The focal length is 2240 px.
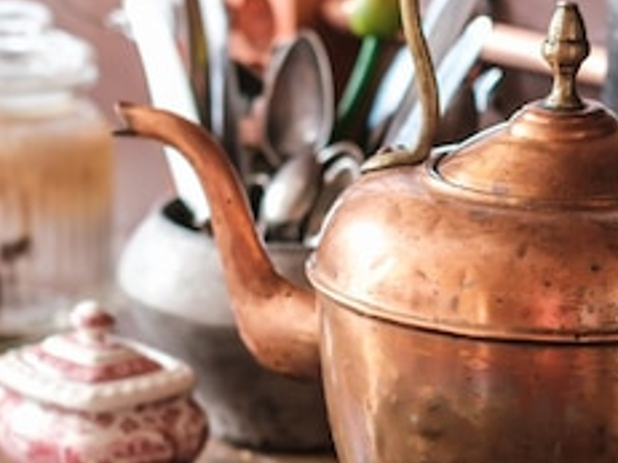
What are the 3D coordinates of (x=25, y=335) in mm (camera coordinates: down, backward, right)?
(70, -1512, -189)

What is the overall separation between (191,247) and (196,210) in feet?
0.08

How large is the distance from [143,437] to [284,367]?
146 millimetres

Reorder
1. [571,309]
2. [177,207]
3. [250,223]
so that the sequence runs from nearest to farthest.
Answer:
[571,309]
[250,223]
[177,207]

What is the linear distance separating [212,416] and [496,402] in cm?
47

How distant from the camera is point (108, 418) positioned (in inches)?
46.5

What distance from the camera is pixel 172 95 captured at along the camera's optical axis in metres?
1.30

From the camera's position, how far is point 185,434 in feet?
3.94

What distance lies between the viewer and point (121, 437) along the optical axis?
1.18 metres

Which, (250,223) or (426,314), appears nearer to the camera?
(426,314)

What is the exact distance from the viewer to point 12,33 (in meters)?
1.53

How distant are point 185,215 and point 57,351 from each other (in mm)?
156

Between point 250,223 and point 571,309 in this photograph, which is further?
point 250,223

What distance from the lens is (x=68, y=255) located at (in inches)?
60.3

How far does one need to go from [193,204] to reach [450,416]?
42 cm

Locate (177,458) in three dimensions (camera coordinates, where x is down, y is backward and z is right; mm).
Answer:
(122, -1202, -70)

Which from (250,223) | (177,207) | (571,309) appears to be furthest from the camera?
(177,207)

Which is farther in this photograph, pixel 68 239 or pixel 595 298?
pixel 68 239

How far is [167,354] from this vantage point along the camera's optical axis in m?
1.29

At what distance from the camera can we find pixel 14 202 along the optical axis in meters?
1.51

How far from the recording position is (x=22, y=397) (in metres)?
1.21

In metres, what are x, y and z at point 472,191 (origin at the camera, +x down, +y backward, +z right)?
(-0.02, -0.91, 0.07)

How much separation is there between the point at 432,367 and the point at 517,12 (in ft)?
1.75
